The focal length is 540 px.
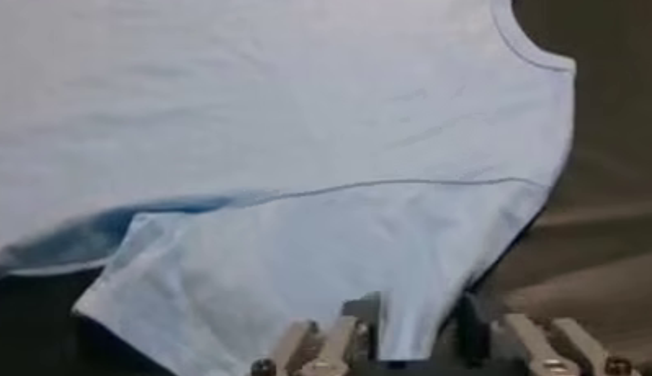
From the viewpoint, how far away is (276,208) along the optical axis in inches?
11.07

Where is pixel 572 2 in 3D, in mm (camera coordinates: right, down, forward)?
(202, -153, 417)

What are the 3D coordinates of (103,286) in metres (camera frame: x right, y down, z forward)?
(-0.096, 0.043, 0.250)

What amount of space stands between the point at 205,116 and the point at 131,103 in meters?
0.056

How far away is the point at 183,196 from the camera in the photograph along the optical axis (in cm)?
29.5

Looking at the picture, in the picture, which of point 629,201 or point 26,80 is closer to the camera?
point 629,201

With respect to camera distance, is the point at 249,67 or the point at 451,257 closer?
the point at 451,257

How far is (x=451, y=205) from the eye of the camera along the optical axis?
0.878 ft

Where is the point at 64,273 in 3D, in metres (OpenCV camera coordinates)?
(-0.125, 0.041, 0.278)

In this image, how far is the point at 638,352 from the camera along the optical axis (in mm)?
201

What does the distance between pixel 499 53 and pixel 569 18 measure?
0.257ft

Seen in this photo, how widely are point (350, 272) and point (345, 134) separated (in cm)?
9.8

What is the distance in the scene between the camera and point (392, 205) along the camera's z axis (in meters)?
0.274

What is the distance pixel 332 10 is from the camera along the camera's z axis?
17.61 inches

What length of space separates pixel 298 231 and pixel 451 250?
0.076 m

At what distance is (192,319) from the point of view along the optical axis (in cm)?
24.0

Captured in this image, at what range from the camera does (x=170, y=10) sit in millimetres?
481

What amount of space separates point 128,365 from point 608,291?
0.679ft

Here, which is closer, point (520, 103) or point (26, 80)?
point (520, 103)

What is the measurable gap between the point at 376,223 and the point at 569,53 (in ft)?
0.687

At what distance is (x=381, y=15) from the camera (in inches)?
17.05

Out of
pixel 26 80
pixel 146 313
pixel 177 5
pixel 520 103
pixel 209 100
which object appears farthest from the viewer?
pixel 177 5

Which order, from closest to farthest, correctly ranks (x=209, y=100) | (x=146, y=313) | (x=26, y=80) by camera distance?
1. (x=146, y=313)
2. (x=209, y=100)
3. (x=26, y=80)
